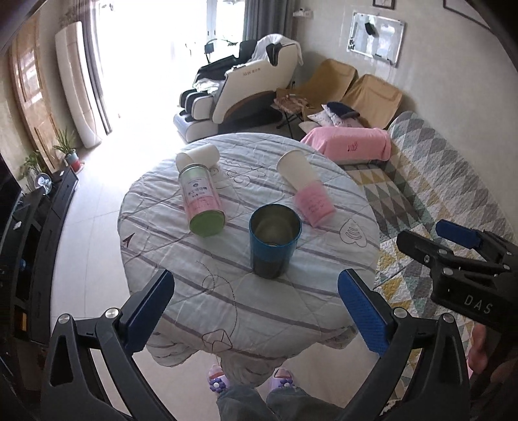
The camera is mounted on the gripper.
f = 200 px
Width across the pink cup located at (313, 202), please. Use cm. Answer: 6.0 centimeters
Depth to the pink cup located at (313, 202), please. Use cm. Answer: Estimated at 35.1 centimeters.
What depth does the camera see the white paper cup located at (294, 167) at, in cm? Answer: Maybe 41.1 centimeters.
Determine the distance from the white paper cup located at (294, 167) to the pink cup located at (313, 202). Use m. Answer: Looks like 0.102 meters.
